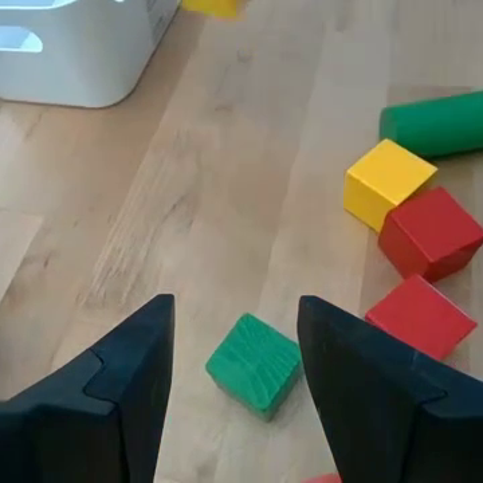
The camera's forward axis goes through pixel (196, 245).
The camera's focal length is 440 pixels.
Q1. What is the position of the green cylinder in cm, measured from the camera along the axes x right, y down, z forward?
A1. [12.7, -6.3, 21.8]

